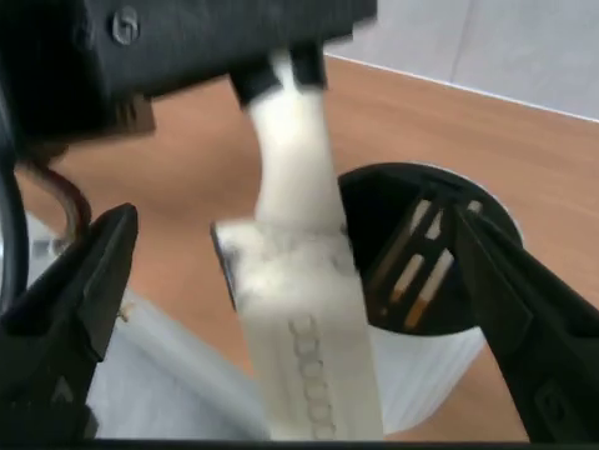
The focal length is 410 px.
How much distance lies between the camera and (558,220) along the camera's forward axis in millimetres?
550

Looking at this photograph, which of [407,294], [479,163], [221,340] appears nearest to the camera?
[407,294]

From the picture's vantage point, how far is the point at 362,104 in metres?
0.73

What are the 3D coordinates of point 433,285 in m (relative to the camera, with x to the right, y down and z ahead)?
(0.086, 0.039, 0.271)

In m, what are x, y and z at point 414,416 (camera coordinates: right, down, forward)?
(0.085, 0.143, 0.310)

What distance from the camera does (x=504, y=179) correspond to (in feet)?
1.98

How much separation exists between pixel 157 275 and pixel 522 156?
1.827 ft

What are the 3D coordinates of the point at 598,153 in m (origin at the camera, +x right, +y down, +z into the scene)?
(0.430, -0.104, 0.623)

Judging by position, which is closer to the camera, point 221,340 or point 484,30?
point 221,340

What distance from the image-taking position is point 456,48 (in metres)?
0.68

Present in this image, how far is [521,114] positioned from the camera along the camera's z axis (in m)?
0.69

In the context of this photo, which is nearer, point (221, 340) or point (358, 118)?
point (221, 340)

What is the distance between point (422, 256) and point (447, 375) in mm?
77

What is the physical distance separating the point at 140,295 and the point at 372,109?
487mm

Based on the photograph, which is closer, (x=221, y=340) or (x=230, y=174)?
(x=221, y=340)

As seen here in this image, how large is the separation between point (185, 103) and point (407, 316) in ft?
2.32

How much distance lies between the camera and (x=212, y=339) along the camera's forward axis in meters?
0.47

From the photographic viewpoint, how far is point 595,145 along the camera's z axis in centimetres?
63.4

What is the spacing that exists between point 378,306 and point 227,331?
10.26 inches

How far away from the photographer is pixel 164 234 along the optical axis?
1.926 ft

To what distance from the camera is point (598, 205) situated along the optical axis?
0.56 m

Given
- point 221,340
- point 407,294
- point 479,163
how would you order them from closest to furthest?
point 407,294 → point 221,340 → point 479,163

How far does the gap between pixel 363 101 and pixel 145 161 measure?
405mm
